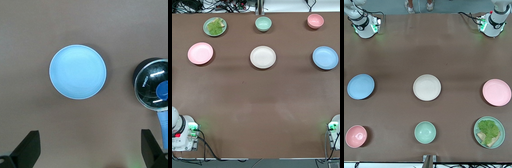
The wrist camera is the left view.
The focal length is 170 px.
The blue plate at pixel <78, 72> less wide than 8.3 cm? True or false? false
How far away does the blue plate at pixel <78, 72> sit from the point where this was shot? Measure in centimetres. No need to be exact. 63 cm
